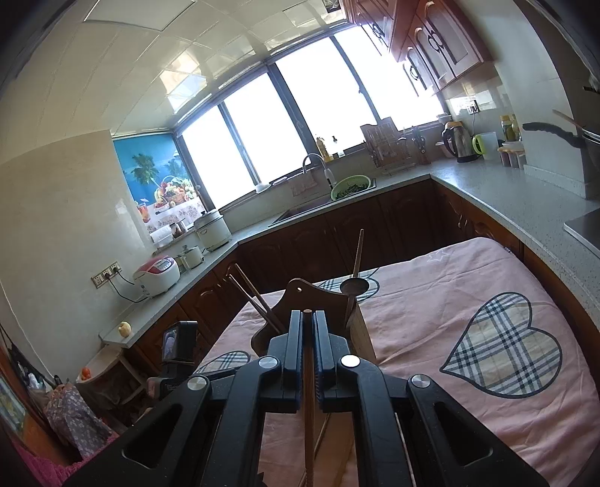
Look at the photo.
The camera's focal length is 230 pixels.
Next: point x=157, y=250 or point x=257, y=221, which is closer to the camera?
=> It's point x=157, y=250.
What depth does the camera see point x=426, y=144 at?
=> That's 1.42 m.
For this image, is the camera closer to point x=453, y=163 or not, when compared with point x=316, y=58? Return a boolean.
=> True
